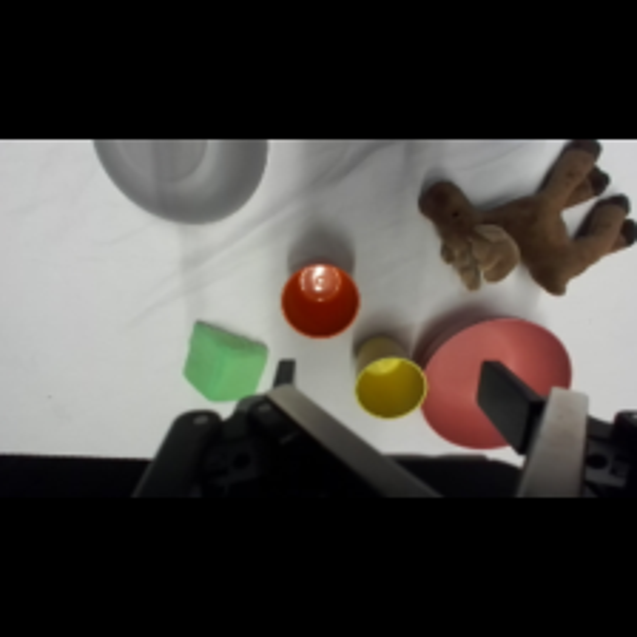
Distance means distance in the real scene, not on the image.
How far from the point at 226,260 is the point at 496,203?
31.7cm

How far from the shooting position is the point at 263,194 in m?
0.39

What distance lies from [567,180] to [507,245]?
9.4 cm

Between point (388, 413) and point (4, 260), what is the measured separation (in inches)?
19.41

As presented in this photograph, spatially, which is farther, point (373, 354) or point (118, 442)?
point (118, 442)

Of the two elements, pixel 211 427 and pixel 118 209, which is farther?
pixel 118 209

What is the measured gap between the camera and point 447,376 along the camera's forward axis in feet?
1.50

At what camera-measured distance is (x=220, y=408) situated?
18.89 inches

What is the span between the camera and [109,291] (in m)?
0.43

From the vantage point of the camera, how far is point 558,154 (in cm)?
37.0

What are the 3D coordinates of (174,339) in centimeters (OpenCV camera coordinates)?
(-18.9, 2.2, 44.8)

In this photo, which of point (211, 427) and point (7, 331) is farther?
point (7, 331)

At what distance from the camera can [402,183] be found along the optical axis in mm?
381

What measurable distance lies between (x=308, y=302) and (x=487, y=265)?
19.9 centimetres

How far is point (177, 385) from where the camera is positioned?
0.47 meters

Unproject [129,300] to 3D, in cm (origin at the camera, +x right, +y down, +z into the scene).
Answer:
(-23.8, -2.9, 42.9)

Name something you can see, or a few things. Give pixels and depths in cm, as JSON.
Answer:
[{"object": "yellow cup", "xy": [391, 385], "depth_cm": 43.9}, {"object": "pink bowl", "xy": [456, 382], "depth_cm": 46.2}, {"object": "orange cup", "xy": [319, 300], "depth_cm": 42.0}]

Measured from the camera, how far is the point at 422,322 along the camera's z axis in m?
0.44
